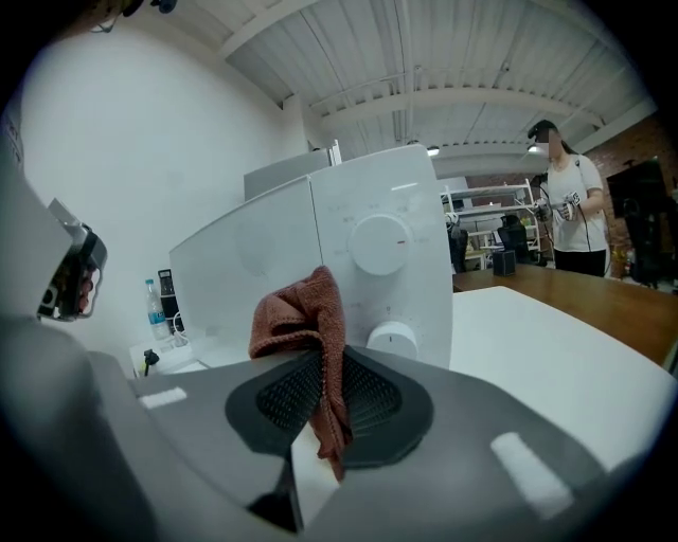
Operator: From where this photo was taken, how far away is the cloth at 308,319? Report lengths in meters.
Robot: approximately 0.100 m
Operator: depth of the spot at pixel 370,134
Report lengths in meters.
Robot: approximately 2.246 m
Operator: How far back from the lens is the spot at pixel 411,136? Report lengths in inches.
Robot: approximately 88.9 in
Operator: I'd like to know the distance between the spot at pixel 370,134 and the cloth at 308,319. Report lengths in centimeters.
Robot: approximately 319.7 cm
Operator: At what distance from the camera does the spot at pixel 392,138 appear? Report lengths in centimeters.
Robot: approximately 233.1 cm
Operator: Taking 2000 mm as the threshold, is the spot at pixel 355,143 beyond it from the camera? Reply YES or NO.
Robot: YES
